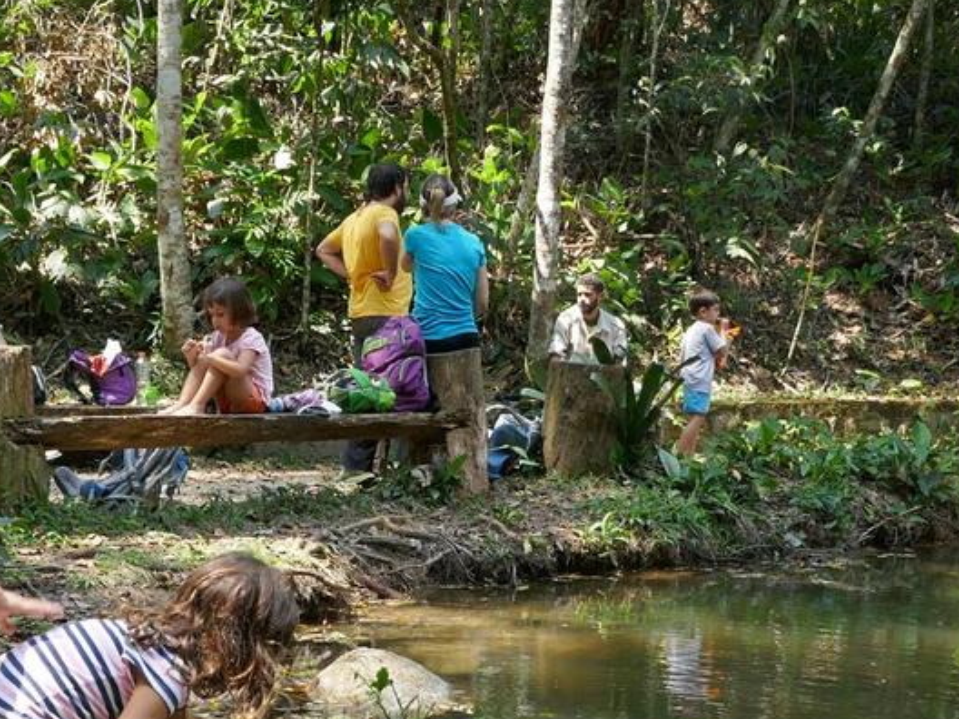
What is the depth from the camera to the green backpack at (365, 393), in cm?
804.7
